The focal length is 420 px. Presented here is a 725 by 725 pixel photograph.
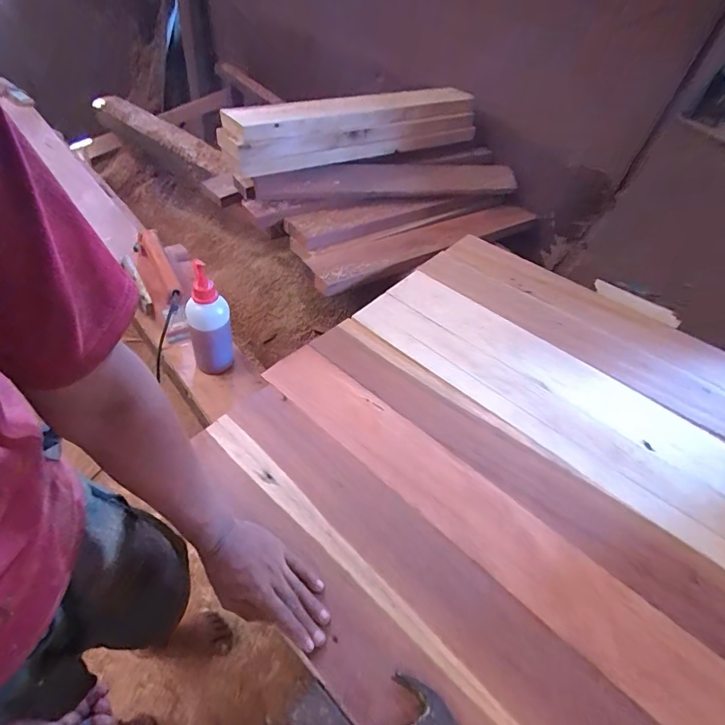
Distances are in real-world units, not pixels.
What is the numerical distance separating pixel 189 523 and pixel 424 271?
71.7 centimetres

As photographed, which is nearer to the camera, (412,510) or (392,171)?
(412,510)

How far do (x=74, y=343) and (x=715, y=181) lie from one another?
1.45 meters

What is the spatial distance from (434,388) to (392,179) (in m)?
0.67

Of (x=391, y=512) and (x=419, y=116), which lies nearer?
(x=391, y=512)

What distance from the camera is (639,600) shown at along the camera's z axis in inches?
19.82

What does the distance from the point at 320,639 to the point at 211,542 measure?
6.43 inches

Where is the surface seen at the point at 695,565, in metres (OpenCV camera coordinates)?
(0.423, 0.258, 0.528)

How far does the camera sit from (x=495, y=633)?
0.47 meters

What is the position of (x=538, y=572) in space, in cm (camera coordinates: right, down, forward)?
(22.0, 26.3, 52.0)

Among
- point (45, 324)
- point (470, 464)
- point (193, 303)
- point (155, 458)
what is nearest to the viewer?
point (45, 324)

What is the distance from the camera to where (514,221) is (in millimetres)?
1283

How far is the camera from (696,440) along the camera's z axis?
0.66 m

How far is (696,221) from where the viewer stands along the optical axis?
3.745 feet

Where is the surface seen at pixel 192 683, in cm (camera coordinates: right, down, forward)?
(-46.1, 86.7, 112.4)

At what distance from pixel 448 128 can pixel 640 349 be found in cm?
84.1

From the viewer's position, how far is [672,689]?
44.8 centimetres

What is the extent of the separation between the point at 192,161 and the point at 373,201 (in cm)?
78.0

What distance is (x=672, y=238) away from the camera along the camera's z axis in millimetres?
1200

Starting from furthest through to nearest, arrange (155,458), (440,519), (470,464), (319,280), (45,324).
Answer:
(319,280), (470,464), (440,519), (155,458), (45,324)

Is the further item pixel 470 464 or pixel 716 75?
pixel 716 75

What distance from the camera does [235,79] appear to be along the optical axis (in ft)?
6.95

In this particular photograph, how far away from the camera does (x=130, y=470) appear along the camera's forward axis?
39.8 cm
